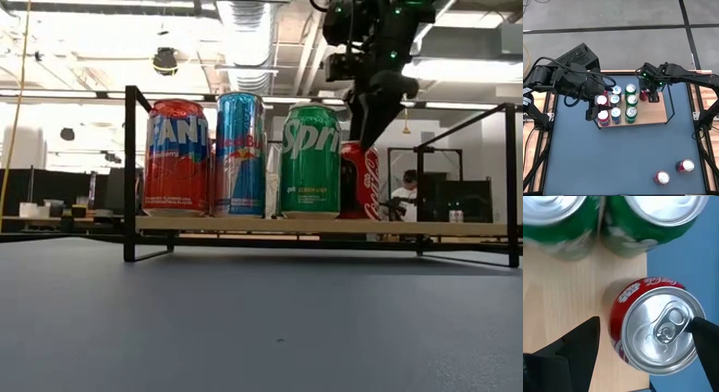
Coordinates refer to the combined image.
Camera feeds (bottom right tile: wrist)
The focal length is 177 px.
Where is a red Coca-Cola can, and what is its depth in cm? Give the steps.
Location: (656, 327)
Opposite edges: (646, 371), (665, 278)
Apparent span = sqrt((665 - 646)^2 + (371 - 278)^2) = 95 px
Actual span ≈ 5.9 cm
Depth = focal length * actual span / apparent span = 177 * 5.9 / 95 = 11.0 cm
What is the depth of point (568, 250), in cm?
14.0
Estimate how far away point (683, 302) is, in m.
0.111
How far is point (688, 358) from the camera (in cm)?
11.2
